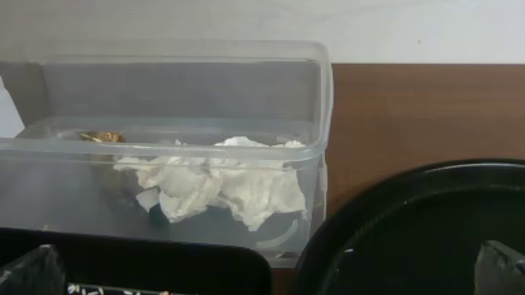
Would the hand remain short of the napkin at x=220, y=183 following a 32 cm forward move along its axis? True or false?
False.

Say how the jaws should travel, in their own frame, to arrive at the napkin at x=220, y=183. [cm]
Left 4 cm; down 13 cm; forward 21 cm.

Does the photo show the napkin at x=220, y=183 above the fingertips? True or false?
True.

